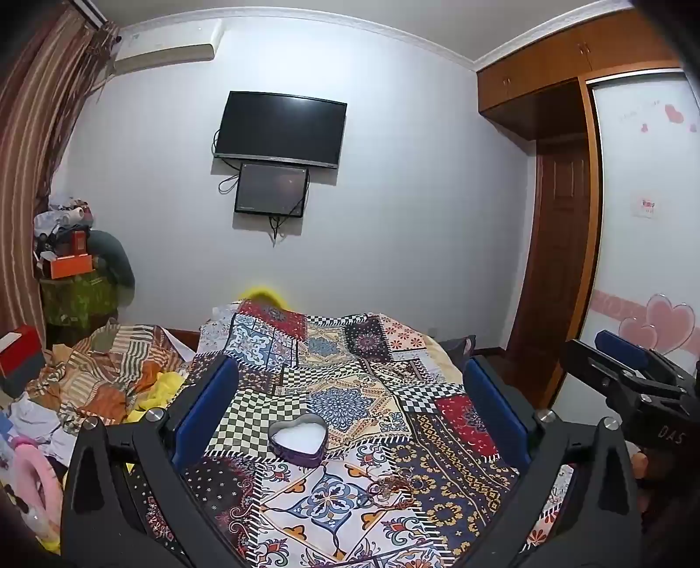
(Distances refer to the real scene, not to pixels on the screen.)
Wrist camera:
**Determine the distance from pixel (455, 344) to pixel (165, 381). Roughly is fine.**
Around 1.7 m.

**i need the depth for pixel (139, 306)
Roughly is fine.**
Maybe 1.4 m.

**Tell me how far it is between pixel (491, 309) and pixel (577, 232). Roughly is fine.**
approx 1.0 m

